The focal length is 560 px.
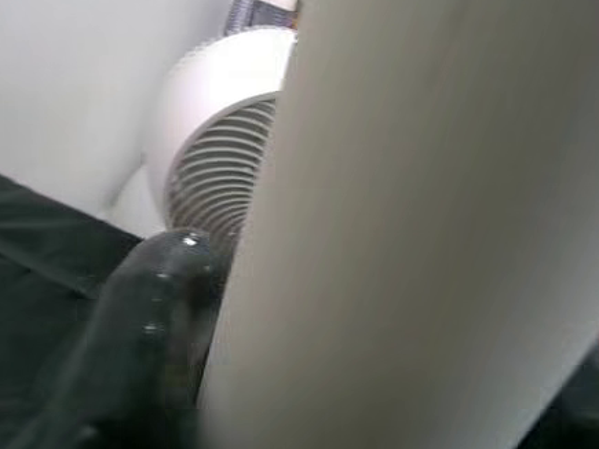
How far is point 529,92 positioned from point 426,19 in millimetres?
11

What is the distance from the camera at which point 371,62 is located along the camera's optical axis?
0.052 meters

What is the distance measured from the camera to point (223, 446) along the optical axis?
62 mm

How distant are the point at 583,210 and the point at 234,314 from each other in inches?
1.40

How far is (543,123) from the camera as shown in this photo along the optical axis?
0.050 meters

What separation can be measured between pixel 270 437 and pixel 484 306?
26 mm

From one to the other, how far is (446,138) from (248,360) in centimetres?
3.0

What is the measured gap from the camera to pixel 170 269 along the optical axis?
0.242 ft

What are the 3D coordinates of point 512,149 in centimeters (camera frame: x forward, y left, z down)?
(5.1, -1.9, -0.7)

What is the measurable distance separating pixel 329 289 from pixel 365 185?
0.012 metres

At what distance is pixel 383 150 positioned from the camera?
0.177ft

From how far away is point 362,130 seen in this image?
0.054m

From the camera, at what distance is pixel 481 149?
2.03 inches

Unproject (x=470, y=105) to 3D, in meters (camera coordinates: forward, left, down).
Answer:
(0.050, -0.015, -0.011)

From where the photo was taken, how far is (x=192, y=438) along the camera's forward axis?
65 millimetres

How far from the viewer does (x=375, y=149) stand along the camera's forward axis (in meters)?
0.054

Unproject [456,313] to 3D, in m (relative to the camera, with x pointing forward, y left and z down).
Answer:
(0.057, -0.016, 0.009)
